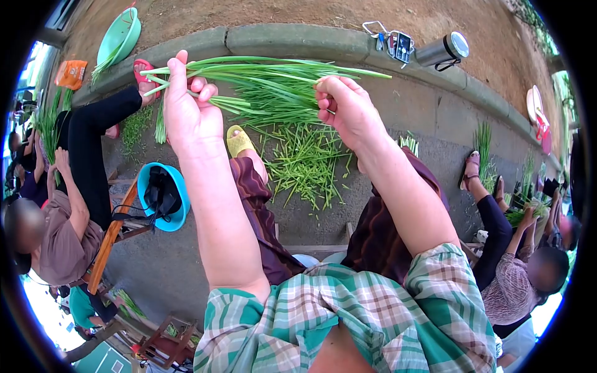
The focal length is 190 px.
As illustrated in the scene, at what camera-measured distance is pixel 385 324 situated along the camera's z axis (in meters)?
0.16

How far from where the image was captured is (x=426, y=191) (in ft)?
0.74

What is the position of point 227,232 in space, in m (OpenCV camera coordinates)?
(-0.085, 0.069, 0.220)

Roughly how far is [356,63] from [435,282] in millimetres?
769

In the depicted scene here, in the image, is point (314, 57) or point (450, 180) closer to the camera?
point (314, 57)

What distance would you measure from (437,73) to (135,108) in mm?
1238

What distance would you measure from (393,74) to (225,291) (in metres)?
0.92

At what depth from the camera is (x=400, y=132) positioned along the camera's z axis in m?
0.71

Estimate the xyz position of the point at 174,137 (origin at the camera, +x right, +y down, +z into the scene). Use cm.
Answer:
(-13.1, -4.3, 17.4)

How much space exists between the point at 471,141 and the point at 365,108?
1.00 m

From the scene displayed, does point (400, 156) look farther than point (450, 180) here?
No

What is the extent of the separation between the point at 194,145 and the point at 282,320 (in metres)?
0.23

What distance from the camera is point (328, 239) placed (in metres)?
0.82

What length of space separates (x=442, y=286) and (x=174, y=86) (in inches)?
15.53

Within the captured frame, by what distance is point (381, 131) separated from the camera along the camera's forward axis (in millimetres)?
224

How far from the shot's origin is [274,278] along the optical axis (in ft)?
1.09

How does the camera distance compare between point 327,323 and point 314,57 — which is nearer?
point 327,323

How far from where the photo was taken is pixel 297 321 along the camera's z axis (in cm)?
18.7

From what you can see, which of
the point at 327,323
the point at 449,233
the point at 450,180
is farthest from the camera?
the point at 450,180

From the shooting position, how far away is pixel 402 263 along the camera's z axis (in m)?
0.30

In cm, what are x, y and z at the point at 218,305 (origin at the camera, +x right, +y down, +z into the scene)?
(-10.5, 17.5, 20.3)

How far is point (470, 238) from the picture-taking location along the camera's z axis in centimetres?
82.2

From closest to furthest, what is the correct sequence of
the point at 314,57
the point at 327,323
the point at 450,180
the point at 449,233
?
1. the point at 327,323
2. the point at 449,233
3. the point at 314,57
4. the point at 450,180
